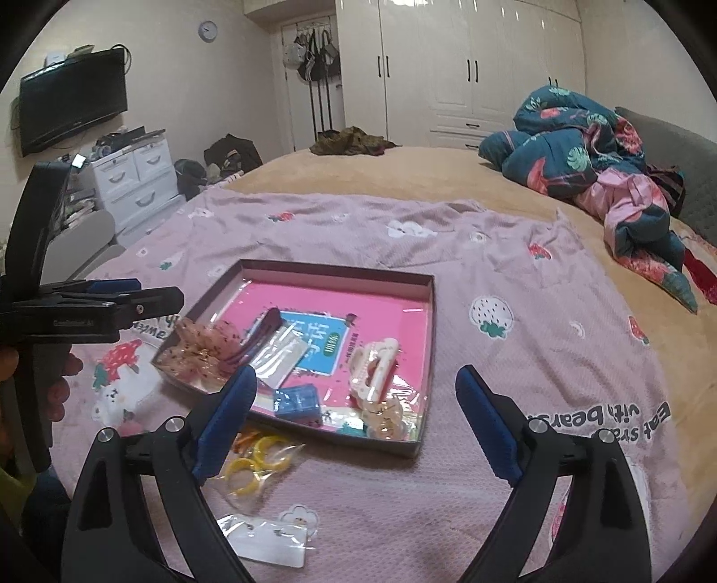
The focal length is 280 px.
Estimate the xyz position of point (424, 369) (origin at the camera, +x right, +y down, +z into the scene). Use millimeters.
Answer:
(72, 80, 279)

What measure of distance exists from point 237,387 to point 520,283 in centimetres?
39.6

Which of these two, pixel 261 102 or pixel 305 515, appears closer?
pixel 305 515

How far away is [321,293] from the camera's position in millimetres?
394

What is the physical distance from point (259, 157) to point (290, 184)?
5.279 ft

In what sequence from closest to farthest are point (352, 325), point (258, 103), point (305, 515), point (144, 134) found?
point (305, 515) < point (352, 325) < point (144, 134) < point (258, 103)

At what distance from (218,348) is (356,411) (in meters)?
0.176

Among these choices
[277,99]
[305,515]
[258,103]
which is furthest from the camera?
[277,99]

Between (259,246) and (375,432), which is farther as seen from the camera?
(259,246)

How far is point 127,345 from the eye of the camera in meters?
0.315

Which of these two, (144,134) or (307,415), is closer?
(307,415)

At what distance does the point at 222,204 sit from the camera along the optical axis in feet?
2.302

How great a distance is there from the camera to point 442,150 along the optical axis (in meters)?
1.373

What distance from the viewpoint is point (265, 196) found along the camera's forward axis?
0.707 m

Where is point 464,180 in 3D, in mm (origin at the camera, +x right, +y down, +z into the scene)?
(389, -411, 878)

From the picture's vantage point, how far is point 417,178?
87.6 centimetres

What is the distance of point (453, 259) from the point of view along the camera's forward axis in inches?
17.02

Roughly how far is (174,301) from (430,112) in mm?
2603

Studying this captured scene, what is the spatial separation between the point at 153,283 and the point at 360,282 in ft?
1.300

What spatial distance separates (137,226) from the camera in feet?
3.666

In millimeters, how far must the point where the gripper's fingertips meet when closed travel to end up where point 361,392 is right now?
120

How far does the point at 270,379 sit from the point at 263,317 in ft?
0.365

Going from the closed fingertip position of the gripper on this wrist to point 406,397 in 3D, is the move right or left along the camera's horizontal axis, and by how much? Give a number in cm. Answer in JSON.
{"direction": "right", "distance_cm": 4.9}

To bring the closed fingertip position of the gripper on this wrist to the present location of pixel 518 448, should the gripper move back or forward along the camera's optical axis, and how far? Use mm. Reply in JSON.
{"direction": "back", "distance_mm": 66}

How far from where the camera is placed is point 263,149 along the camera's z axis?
105.50 inches

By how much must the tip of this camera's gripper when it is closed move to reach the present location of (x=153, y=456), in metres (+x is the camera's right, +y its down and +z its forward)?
(-0.059, 0.010, -0.077)

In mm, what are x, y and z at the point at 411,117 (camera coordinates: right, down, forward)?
(501, -1612, 2093)
